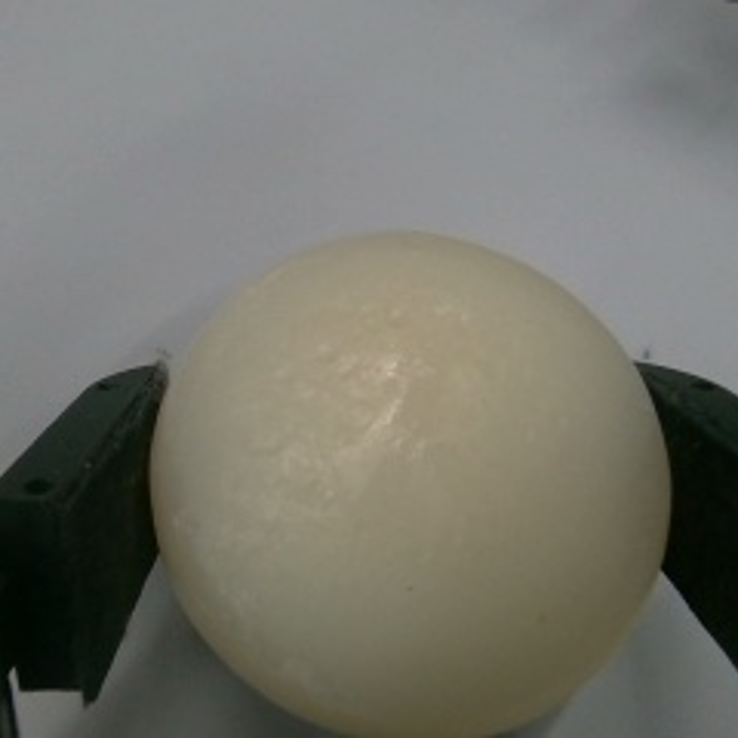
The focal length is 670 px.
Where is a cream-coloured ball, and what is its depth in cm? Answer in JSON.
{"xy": [410, 472], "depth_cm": 6.9}
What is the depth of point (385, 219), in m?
0.14
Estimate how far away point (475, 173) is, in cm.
14.4
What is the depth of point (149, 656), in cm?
10.1
